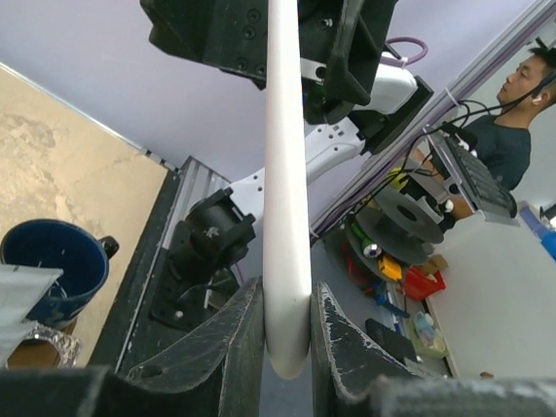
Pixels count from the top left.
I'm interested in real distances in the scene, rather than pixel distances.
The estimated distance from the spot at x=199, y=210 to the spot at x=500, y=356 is 249.6 cm.
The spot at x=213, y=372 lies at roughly 7.1 cm from the camera.
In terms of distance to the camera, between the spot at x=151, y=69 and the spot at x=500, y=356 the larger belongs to the spot at x=500, y=356.
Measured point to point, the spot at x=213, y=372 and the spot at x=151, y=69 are 75.7 cm apart.
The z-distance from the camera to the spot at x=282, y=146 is 14.6 cm.
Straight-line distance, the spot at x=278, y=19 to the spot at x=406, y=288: 297.8 cm.
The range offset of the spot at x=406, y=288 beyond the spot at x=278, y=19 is 275.6 cm.
